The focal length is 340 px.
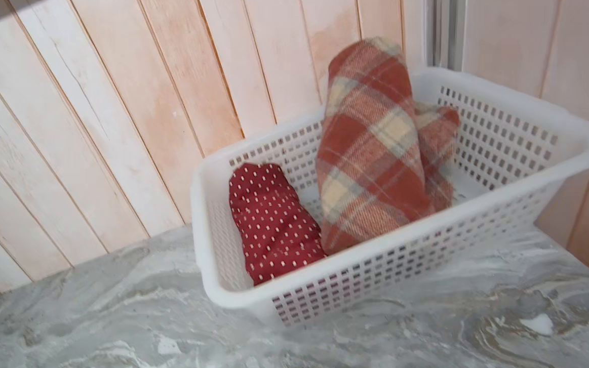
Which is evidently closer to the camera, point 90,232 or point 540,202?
point 540,202

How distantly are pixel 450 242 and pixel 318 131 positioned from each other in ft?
0.772

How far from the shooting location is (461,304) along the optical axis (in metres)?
0.335

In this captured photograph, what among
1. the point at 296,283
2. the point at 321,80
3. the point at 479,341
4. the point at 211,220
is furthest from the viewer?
the point at 321,80

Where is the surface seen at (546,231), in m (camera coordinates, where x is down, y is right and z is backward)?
(0.054, 0.284, -0.417)

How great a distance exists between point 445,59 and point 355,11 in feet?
0.442

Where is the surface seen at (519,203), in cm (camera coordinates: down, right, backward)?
(1.8, 19.4, -31.9)

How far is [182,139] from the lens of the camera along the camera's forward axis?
487 mm

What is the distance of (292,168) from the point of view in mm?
501

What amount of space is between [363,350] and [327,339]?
0.120 ft

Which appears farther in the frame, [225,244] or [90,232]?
[90,232]

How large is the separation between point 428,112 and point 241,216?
0.260 metres

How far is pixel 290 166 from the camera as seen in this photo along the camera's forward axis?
19.60 inches

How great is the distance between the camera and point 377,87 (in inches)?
15.68

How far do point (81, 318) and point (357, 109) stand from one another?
462mm

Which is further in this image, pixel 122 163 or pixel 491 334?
pixel 122 163

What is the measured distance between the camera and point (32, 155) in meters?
0.462

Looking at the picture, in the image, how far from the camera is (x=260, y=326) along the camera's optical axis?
366 millimetres

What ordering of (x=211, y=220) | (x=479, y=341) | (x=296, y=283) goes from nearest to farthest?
(x=296, y=283) < (x=479, y=341) < (x=211, y=220)

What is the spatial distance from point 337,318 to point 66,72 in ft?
1.440

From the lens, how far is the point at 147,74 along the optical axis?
0.445m

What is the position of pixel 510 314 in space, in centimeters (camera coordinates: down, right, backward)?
(11.0, 19.2, -31.6)

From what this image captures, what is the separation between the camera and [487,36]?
1.461 feet
